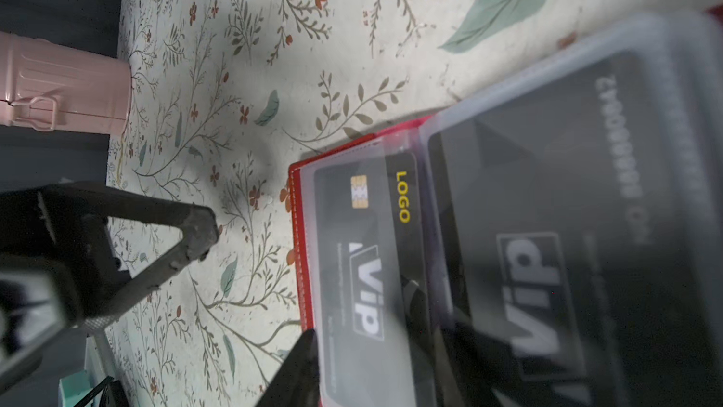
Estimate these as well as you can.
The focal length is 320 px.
Measured at the fingertips, my distance to the black Vip credit card near column 379, row 380 is 20 mm.
